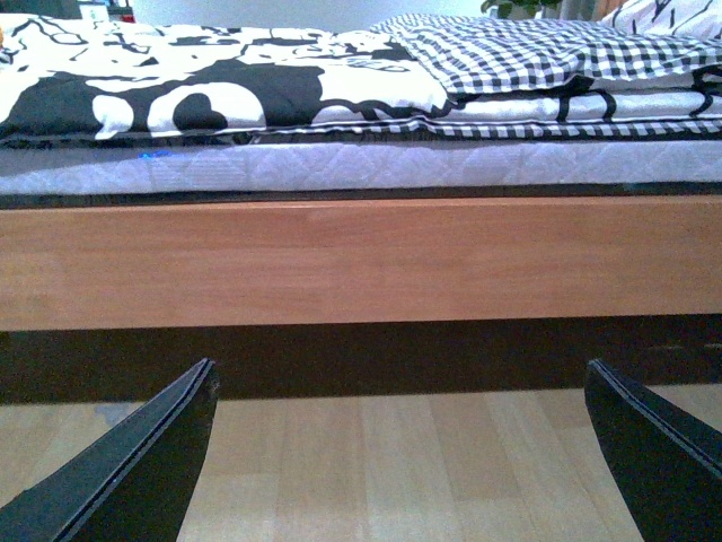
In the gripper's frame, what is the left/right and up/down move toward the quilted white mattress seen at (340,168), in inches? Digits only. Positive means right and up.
-1.3, -3.2
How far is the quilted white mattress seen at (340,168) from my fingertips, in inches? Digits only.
17.3
